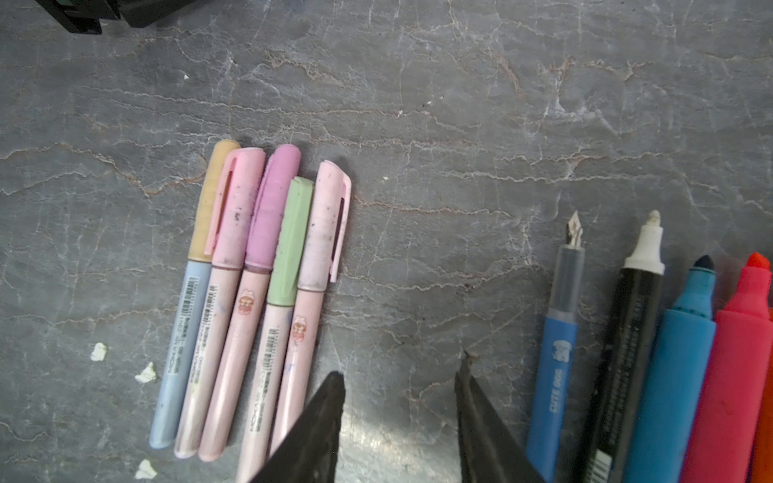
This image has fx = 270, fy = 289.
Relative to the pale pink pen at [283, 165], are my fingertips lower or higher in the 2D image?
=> lower
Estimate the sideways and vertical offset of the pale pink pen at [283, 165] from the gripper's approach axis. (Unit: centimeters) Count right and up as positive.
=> (-5.6, 5.6)
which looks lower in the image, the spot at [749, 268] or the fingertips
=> the fingertips
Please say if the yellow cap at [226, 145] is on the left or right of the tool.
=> left
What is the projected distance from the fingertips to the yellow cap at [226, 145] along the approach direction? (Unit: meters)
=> 0.080
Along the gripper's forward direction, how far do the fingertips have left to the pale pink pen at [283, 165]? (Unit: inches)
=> 2.9
